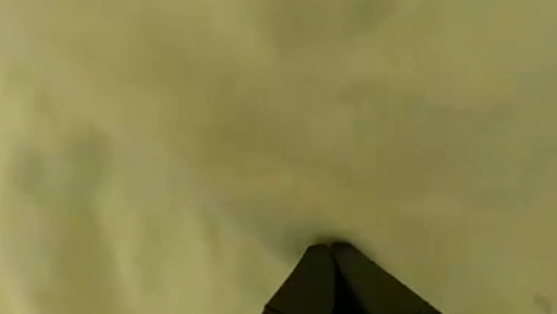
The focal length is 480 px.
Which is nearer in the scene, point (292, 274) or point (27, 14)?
point (292, 274)

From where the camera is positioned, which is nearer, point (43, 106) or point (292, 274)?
point (292, 274)

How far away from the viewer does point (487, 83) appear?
3.99 inches

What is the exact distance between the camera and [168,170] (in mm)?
124

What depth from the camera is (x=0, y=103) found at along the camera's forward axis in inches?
5.11

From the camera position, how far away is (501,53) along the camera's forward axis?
3.91 inches

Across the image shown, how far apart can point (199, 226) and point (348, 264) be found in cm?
5.1

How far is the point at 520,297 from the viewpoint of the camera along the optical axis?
0.377 feet

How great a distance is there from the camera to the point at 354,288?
8.0 cm

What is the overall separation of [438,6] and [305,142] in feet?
0.132

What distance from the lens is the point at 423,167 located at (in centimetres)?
10.9

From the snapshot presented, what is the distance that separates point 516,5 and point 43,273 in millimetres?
136

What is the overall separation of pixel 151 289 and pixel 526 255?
100 mm

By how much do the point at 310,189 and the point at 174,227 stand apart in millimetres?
40

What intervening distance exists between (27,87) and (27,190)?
0.029 meters

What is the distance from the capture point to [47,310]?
135 mm

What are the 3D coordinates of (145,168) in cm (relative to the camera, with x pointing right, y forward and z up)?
(-3.5, 12.6, -0.3)

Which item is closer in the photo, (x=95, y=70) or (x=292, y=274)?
(x=292, y=274)

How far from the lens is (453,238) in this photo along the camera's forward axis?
0.112 m

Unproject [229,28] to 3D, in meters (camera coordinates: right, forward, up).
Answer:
(-0.011, 0.110, 0.029)

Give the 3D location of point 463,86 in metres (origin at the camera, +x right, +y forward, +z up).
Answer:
(0.039, 0.102, 0.015)
